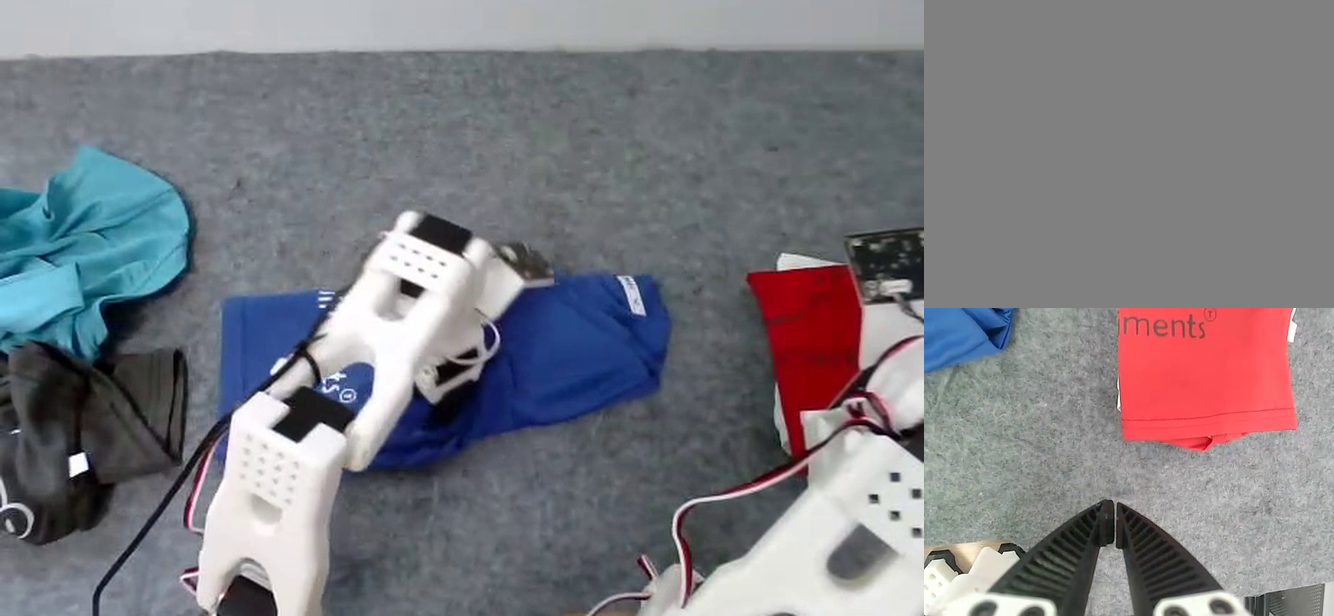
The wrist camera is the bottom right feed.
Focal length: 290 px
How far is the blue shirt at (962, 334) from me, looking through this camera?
Approximately 19.9 centimeters.
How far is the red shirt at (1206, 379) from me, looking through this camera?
Approximately 22.6 centimeters.
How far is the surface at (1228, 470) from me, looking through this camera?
Approximately 29.3 centimeters.
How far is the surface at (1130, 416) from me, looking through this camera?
Approximately 22.6 centimeters.
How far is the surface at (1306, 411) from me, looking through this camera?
Approximately 30.1 centimeters.
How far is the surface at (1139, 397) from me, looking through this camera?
Approximately 22.3 centimeters.
